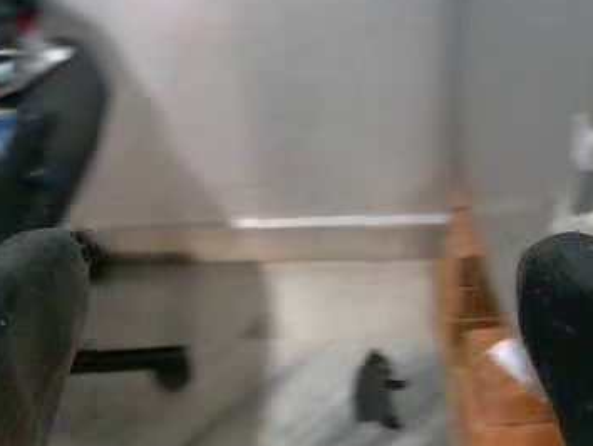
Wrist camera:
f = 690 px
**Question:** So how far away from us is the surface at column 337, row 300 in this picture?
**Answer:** about 112.0 centimetres

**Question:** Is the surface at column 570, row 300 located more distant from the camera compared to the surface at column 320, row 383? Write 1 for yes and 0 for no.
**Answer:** 0

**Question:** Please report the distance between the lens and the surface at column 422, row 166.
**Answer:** about 106.1 centimetres

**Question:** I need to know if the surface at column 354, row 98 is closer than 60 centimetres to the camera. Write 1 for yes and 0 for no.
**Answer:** 0

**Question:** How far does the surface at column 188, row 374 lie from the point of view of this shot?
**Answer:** about 100.5 centimetres

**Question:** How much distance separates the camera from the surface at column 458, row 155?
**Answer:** about 99.1 centimetres

